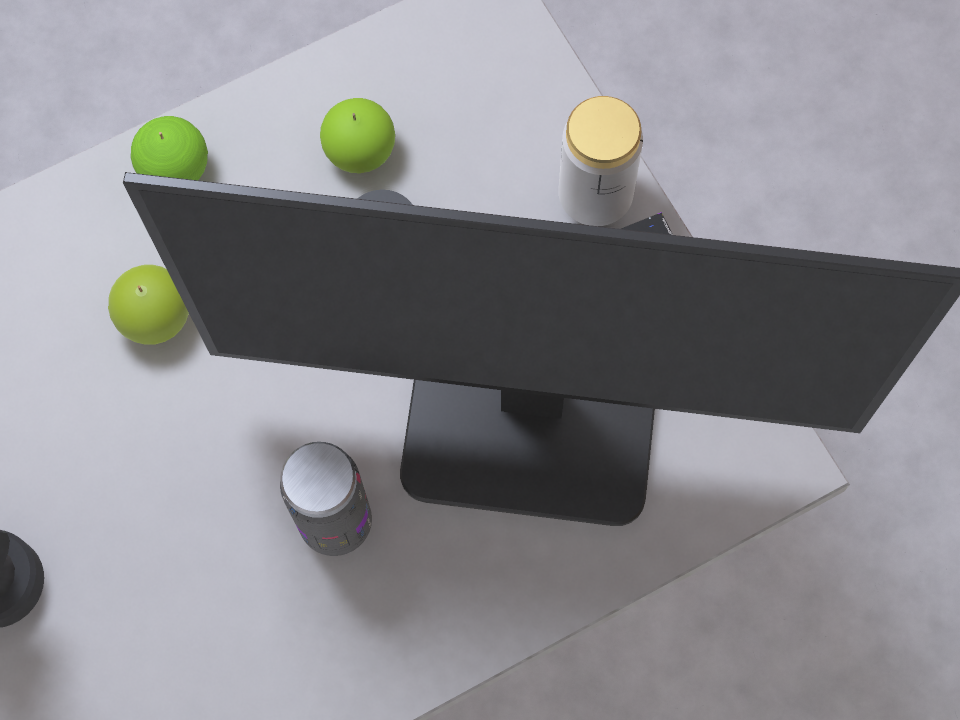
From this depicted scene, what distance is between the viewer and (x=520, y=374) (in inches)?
52.59

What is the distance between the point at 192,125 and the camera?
1.528 meters

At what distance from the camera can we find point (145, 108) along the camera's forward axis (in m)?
2.404

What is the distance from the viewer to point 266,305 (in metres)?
1.259

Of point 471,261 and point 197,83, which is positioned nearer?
point 471,261

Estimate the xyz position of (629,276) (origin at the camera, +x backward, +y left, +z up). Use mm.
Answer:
(-1110, -102, 57)

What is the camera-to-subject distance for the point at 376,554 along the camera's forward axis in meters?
1.440

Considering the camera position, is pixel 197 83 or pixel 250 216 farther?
pixel 197 83

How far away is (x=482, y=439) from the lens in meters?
1.463

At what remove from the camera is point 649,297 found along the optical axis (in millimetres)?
1141

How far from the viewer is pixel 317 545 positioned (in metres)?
1.403

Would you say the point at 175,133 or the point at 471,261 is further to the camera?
the point at 175,133

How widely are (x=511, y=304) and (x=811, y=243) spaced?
1223 mm

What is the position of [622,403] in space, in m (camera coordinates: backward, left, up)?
(-1.374, -0.120, -0.037)

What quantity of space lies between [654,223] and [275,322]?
0.367 m

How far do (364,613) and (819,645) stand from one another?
2.975 feet

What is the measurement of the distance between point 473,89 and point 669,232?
0.270 m
